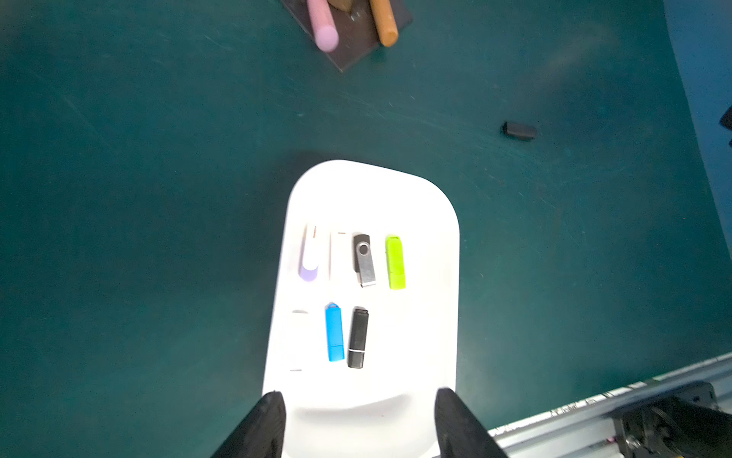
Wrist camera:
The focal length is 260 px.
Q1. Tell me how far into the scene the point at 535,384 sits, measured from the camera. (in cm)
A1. 32.2

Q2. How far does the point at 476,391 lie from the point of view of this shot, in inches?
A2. 11.9

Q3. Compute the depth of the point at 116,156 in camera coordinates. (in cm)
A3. 24.3

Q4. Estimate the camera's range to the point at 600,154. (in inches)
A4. 15.6

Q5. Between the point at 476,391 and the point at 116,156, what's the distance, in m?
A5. 0.444

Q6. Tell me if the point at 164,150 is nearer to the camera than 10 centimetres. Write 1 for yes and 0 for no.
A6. 0

